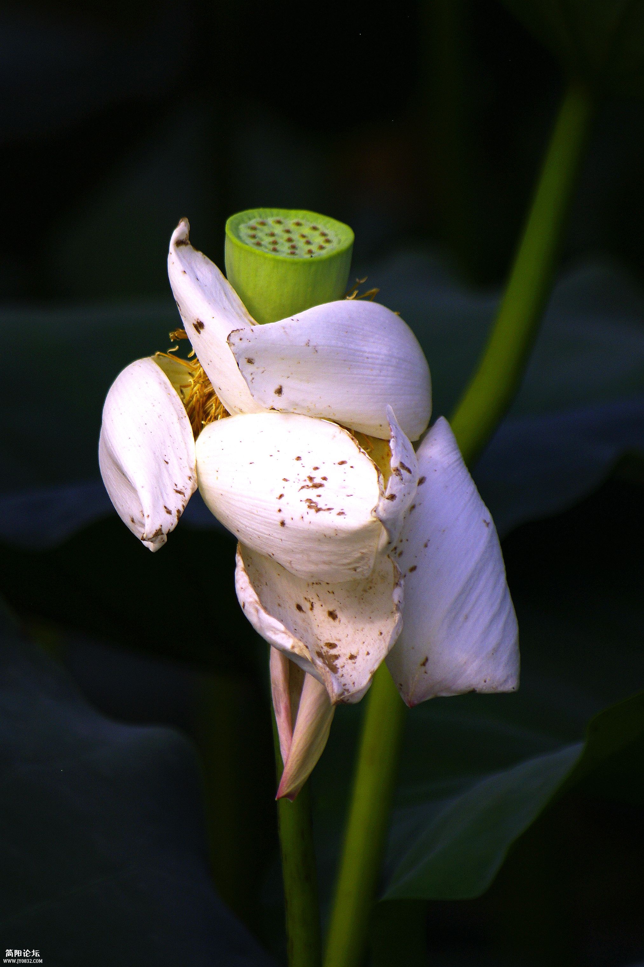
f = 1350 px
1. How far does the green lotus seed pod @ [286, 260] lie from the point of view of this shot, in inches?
16.7 inches
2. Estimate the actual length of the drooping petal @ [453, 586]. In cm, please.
8.5 centimetres
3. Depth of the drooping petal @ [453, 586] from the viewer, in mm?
416 millimetres
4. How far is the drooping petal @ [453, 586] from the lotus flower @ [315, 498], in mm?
56 millimetres
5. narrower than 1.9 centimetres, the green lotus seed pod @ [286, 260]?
no
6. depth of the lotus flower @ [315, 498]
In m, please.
0.393 metres
